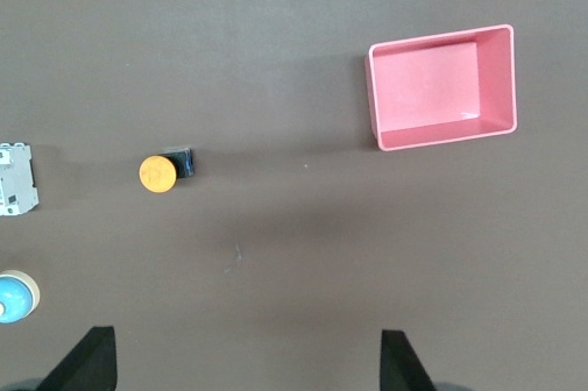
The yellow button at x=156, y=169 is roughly 4 centimetres across.
